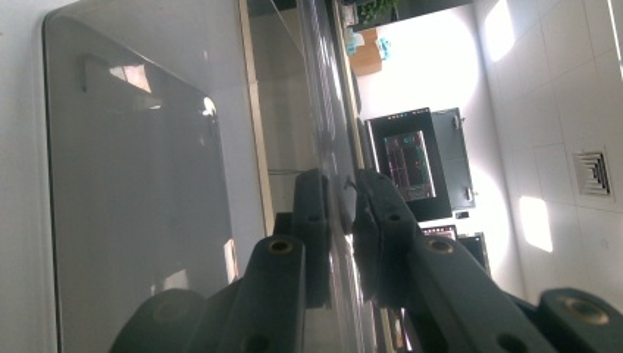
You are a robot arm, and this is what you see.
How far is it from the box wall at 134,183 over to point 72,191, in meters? They're about 0.041 meters apart.
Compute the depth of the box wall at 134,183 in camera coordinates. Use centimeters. 19.0 centimeters from the camera.
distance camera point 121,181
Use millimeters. That's 181 millimeters.
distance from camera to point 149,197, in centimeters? It's 20.0 centimeters away.
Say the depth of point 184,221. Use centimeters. Approximately 23.1 centimeters.
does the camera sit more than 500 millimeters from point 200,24 No.
